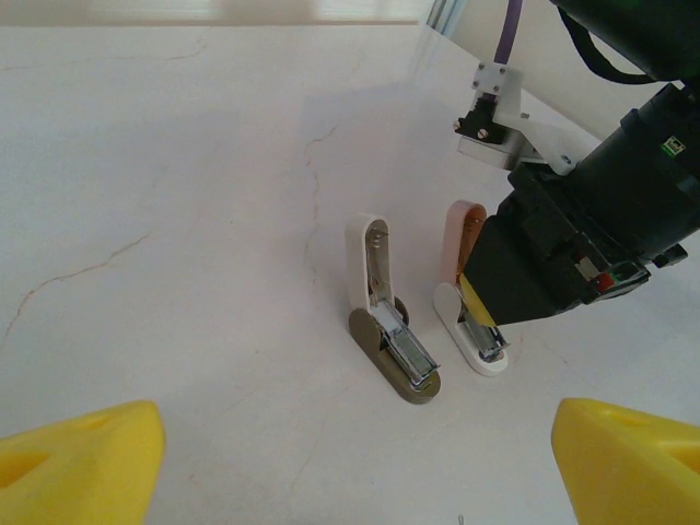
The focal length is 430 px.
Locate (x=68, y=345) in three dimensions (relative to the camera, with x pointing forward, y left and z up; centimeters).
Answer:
(21.0, 13.9, -4.1)

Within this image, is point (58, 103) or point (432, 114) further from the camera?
point (432, 114)

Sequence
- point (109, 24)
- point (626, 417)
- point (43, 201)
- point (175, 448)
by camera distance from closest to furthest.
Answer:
point (626, 417)
point (175, 448)
point (43, 201)
point (109, 24)

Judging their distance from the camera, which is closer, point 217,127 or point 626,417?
point 626,417

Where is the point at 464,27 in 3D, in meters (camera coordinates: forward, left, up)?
(0.783, -0.209, 0.429)

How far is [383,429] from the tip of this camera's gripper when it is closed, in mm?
148

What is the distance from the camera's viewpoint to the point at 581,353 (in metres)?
0.314

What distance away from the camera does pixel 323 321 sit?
0.266 m

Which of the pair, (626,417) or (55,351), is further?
(55,351)

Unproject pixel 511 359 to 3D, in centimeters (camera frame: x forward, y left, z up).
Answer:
(29.0, -10.9, -6.6)

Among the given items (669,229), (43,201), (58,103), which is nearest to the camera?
(669,229)

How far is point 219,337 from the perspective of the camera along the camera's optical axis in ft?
0.780

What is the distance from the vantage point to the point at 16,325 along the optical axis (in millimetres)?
210

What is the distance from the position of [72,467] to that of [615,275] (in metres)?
0.196

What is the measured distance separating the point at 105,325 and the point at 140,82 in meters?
0.257

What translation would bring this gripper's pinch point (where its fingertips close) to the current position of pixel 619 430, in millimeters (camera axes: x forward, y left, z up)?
(-20, -45, 6)

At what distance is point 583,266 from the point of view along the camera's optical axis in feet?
0.599

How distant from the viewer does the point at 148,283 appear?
24.7 cm

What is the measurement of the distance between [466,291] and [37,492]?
222 millimetres

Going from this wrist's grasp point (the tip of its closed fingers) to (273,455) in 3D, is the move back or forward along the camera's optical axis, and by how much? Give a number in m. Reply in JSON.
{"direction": "forward", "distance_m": 0.111}

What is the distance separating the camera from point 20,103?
31.6cm

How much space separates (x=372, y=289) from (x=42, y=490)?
0.649 feet

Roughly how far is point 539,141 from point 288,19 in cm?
49.2

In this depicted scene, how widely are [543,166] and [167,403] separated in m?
0.212

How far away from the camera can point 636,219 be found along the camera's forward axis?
17.7 centimetres

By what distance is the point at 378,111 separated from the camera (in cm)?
48.1

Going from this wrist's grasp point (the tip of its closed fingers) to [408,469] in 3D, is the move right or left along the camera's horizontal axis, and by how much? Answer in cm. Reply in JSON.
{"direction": "right", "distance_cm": 2.8}
